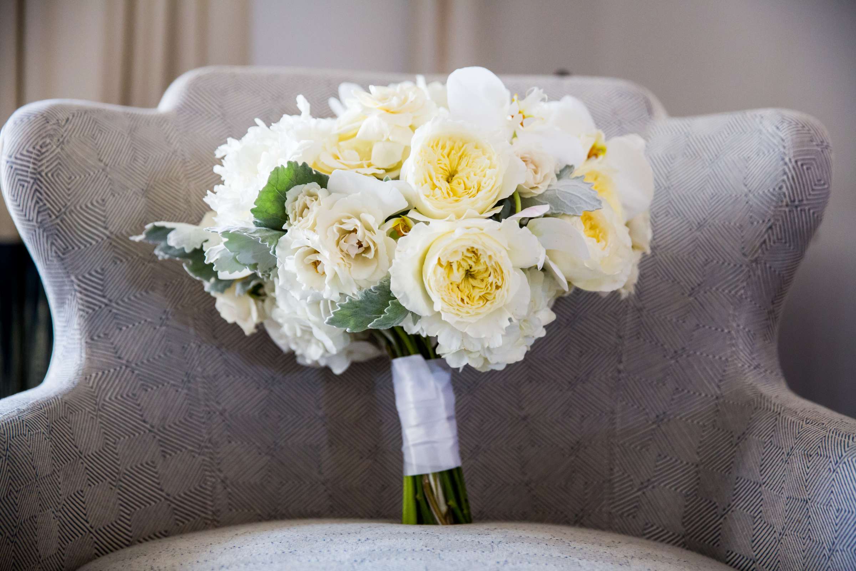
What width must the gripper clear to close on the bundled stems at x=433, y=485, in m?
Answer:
approximately 0.041 m
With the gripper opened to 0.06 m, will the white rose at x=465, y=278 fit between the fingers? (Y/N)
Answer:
N
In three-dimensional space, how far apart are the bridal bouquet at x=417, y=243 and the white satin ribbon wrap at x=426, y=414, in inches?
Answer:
approximately 6.6 in
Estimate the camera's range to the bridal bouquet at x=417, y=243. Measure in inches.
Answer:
approximately 21.5 in
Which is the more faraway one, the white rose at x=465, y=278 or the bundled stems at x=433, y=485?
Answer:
the bundled stems
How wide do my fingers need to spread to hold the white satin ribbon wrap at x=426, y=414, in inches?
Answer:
approximately 1.6 in
